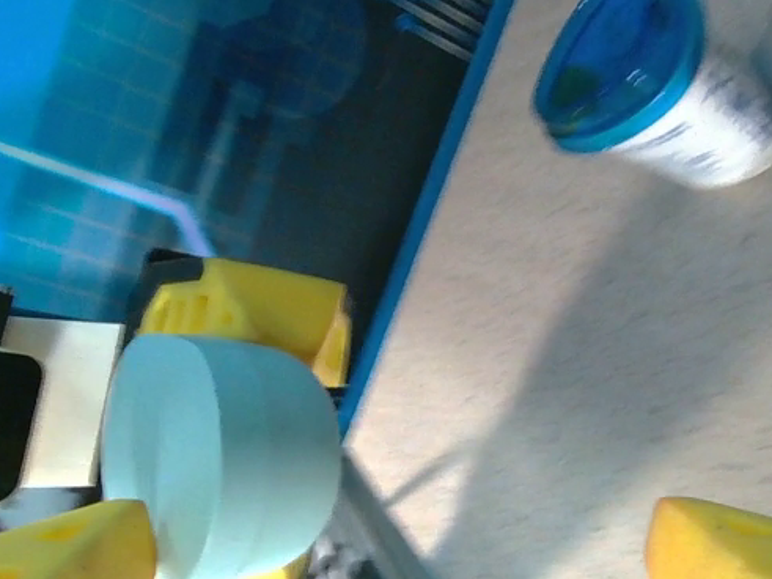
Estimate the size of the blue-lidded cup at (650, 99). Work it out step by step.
True size ≈ 12.4 cm
Edge pixels: (581, 3), (712, 186)
Size in the image = √((712 - 581)² + (186 - 3)²) = 225 px
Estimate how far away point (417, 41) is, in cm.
72.0
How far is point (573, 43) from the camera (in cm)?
33.4
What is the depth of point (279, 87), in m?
0.68
